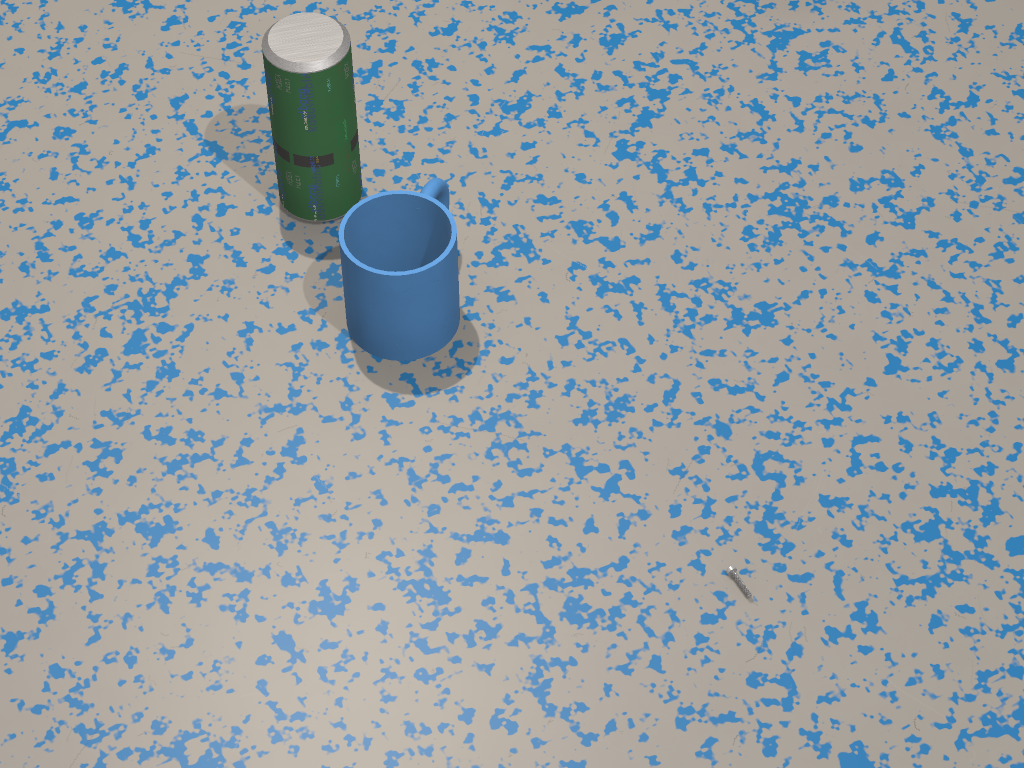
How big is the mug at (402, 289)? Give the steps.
True span ≈ 10.1 cm
Edge pixels: (393, 191), (409, 359)
Apparent span = √((409 − 393)² + (359 − 191)²) = 169 px
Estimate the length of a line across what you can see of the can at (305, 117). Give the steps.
True span ≈ 5.2 cm
Edge pixels: (270, 120), (356, 113)
Apparent span = √((356 − 270)² + (120 − 113)²) = 86 px
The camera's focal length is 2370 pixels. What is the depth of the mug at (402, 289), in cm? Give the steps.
Distance = focal length × true span / apparent span = 2370 × 10.1 / 169 = 141.6 cm
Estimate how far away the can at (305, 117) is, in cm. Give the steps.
Distance = focal length × true span / apparent span = 2370 × 5.2 / 86 = 143.3 cm
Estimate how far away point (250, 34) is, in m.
1.611
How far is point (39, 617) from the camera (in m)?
1.302
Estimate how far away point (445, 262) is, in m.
1.376
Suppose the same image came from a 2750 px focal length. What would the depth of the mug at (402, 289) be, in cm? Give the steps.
Distance = focal length × true span / apparent span = 2750 × 10.1 / 169 = 164.3 cm
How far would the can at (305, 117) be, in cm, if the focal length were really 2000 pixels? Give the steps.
Distance = focal length × true span / apparent span = 2000 × 5.2 / 86 = 120.9 cm
